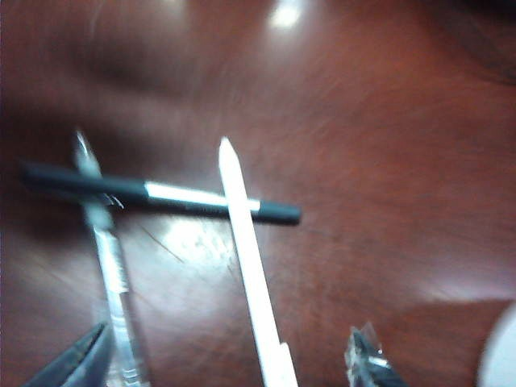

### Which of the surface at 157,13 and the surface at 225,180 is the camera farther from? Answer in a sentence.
Given the surface at 157,13 and the surface at 225,180, the farther one from the lens is the surface at 157,13.

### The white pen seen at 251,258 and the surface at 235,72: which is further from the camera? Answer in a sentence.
Out of the white pen seen at 251,258 and the surface at 235,72, the one further from the camera is the surface at 235,72.

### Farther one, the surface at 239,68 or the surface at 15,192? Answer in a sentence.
In this photo, of the surface at 239,68 and the surface at 15,192, the more distant one is the surface at 239,68.

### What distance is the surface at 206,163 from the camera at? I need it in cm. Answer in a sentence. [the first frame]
From the lens, the surface at 206,163 is about 20.4 centimetres away.

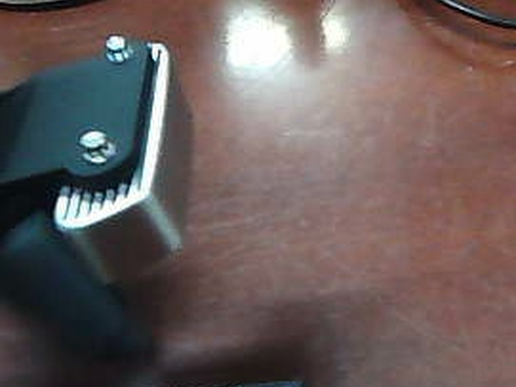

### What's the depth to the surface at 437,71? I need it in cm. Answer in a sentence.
From where the picture was taken, the surface at 437,71 is about 38.6 centimetres away.

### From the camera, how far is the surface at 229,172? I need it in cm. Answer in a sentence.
In camera coordinates, the surface at 229,172 has a depth of 37.8 centimetres.

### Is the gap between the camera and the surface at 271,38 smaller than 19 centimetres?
no

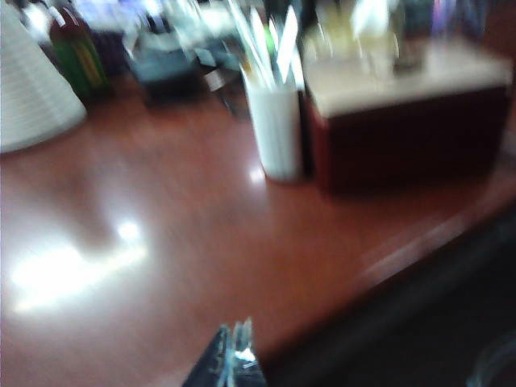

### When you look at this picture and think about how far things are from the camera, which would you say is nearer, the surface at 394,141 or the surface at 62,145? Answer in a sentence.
Comparing the surface at 394,141 and the surface at 62,145, the smaller distance from the camera belongs to the surface at 394,141.

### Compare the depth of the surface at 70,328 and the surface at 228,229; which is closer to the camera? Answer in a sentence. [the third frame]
Out of the surface at 70,328 and the surface at 228,229, closest to the camera is the surface at 70,328.

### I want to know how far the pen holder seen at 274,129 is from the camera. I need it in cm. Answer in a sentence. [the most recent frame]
The depth at the pen holder seen at 274,129 is 32.2 centimetres.

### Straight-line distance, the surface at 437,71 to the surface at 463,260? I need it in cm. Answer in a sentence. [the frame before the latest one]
distance from the surface at 437,71 to the surface at 463,260 is roughly 10.1 centimetres

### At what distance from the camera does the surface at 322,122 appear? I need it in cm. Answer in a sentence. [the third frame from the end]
The camera's distance to the surface at 322,122 comes out to 22.1 centimetres.

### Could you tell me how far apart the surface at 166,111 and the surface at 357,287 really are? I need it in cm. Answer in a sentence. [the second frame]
A string stretched from the surface at 166,111 to the surface at 357,287 would measure 14.3 centimetres.

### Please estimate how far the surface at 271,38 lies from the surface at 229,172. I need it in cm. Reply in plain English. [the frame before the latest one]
Straight-line distance, the surface at 271,38 to the surface at 229,172: 8.2 centimetres.

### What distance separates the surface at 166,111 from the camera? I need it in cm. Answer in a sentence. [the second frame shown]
The surface at 166,111 is at a depth of 21.2 centimetres.

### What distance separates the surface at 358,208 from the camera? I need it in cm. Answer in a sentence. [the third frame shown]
Judging by eye, the surface at 358,208 is 30.4 centimetres from the camera.

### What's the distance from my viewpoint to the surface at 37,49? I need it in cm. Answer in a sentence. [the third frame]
The distance between the lens and the surface at 37,49 is 51.6 centimetres.

